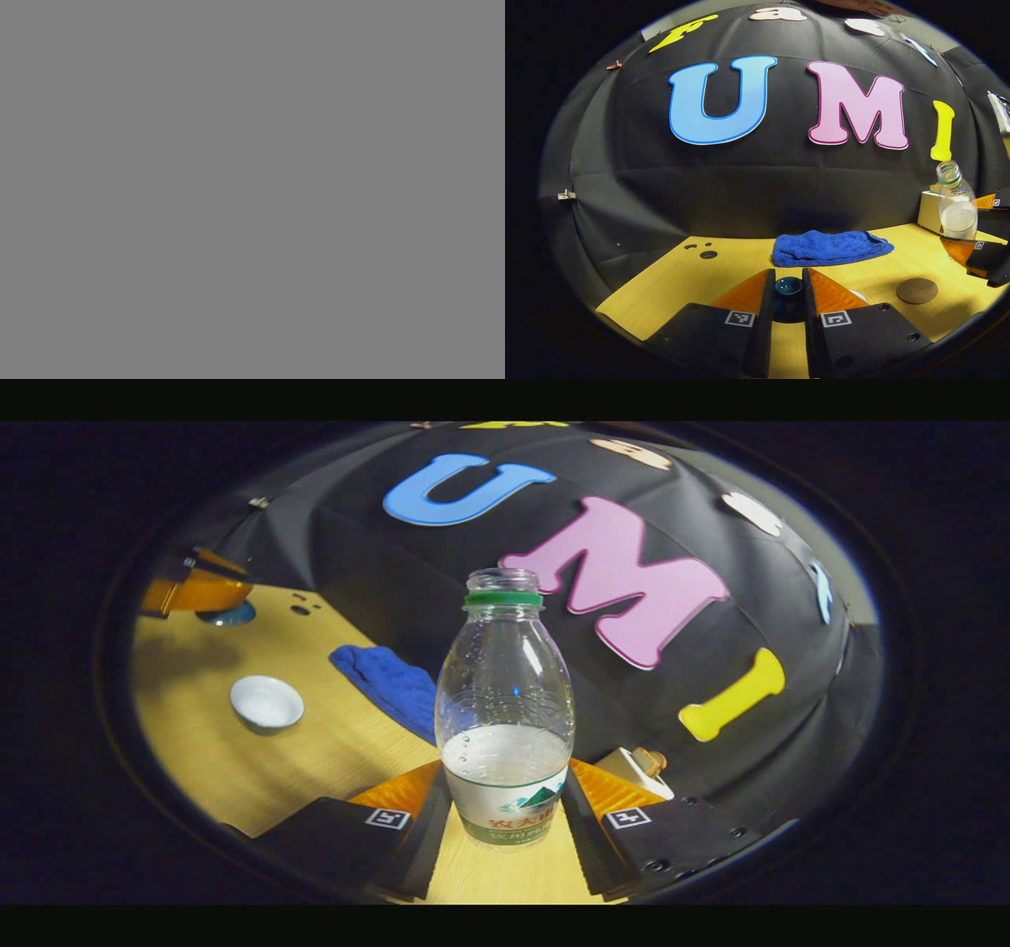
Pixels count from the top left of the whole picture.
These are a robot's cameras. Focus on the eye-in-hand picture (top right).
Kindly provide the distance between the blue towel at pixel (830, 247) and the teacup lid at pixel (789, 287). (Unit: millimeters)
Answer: About 372 mm.
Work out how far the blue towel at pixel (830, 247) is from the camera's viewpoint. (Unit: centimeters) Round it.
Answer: About 42 cm.
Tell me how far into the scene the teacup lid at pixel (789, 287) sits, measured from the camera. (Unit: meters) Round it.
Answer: About 0.11 m.
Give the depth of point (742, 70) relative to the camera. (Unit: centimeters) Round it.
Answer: About 35 cm.
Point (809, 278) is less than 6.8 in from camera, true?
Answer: Yes.
